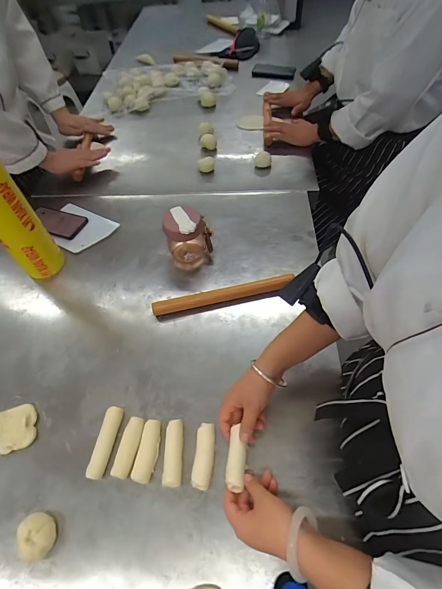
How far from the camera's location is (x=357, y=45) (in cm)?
85.3

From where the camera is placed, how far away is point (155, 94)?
1.078 m

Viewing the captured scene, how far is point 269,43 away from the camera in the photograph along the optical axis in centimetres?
149.8

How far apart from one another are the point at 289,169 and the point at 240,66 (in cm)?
70.6

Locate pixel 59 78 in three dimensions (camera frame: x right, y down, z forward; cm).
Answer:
(-99.1, -133.0, 195.5)

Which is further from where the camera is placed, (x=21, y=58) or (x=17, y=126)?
(x=21, y=58)

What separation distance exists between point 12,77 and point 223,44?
38.07 inches

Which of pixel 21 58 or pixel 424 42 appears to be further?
pixel 21 58

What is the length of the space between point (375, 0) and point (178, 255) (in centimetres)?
78.4

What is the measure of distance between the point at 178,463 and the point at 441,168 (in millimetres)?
478

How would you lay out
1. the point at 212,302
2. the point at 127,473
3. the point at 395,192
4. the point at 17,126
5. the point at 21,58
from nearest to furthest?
the point at 395,192 → the point at 127,473 → the point at 212,302 → the point at 17,126 → the point at 21,58

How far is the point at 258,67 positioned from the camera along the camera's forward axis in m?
1.284

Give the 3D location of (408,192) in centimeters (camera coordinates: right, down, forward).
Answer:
(17.5, -9.5, 29.5)

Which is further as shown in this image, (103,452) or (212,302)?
(212,302)

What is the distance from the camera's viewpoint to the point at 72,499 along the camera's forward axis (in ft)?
1.513

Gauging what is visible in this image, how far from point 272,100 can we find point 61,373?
1.053 metres

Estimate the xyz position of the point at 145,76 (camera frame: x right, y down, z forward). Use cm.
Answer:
(-26.4, -76.7, 111.9)

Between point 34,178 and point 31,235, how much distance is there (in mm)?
430

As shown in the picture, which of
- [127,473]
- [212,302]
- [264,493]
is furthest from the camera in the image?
[212,302]

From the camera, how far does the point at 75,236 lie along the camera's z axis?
29.81 inches

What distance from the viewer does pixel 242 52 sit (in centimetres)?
139.9

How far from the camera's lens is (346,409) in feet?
1.255

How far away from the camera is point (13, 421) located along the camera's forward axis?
20.34 inches
